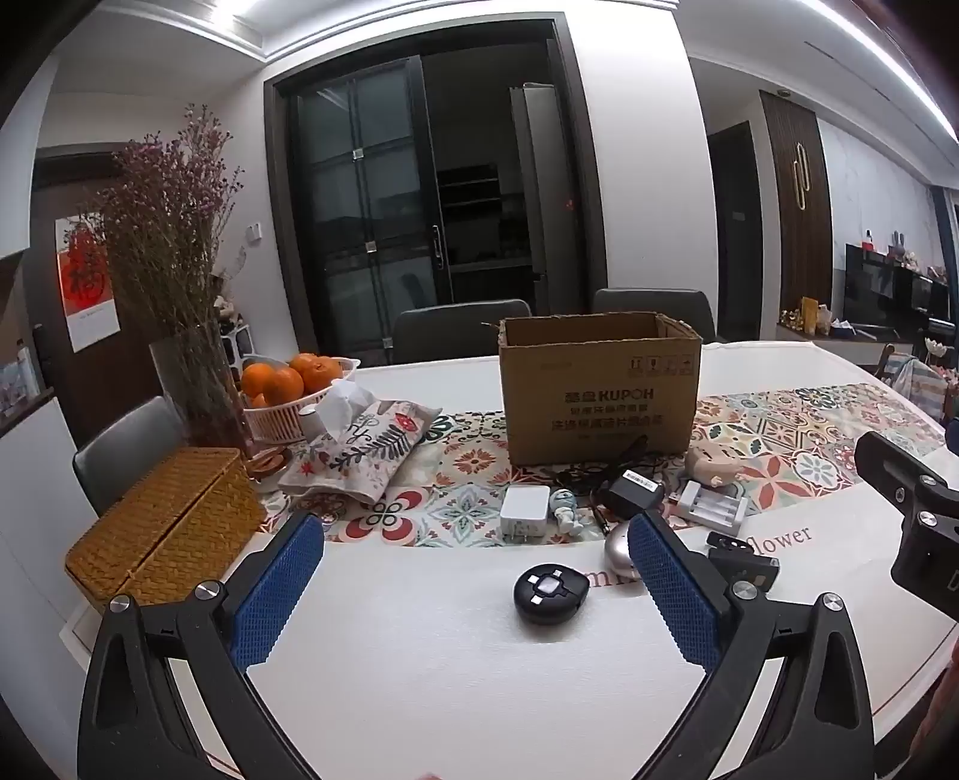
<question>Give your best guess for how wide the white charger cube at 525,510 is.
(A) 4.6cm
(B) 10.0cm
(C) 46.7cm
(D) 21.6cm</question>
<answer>(A) 4.6cm</answer>
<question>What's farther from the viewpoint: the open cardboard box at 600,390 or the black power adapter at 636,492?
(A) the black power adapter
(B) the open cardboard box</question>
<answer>(B) the open cardboard box</answer>
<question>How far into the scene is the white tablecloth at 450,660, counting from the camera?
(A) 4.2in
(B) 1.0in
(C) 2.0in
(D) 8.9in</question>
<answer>(D) 8.9in</answer>
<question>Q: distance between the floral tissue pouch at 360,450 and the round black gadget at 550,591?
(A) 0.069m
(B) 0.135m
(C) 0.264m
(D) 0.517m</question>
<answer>(C) 0.264m</answer>
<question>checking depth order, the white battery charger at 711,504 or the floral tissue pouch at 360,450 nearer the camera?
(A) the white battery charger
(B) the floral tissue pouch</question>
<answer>(A) the white battery charger</answer>
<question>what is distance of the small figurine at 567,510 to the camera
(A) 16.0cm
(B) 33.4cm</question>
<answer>(B) 33.4cm</answer>
